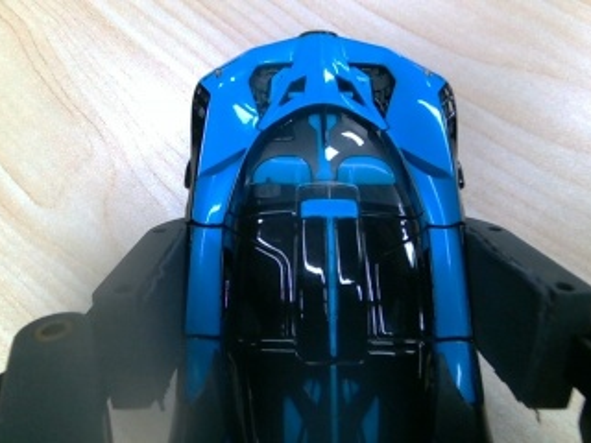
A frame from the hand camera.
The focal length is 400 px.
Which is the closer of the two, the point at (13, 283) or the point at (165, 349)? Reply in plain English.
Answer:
Comparing how far the point at (13, 283) and the point at (165, 349) are from the camera, the nearer is the point at (165, 349).
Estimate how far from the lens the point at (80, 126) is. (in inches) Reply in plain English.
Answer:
The point at (80, 126) has a depth from the camera of 5.0in.
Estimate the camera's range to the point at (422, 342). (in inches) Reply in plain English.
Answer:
The z-distance from the camera to the point at (422, 342) is 3.0in.
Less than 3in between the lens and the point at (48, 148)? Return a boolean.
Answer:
false
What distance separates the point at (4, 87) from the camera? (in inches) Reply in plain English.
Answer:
The point at (4, 87) is at a depth of 5.2in.
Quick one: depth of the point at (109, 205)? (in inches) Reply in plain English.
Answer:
The depth of the point at (109, 205) is 4.7in.
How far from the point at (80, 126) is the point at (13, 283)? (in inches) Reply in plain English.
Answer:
The 3D distance between the point at (13, 283) and the point at (80, 126) comes to 2.1in.
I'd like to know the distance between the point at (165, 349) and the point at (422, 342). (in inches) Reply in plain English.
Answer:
Measured point to point, the point at (165, 349) and the point at (422, 342) are 1.9in apart.
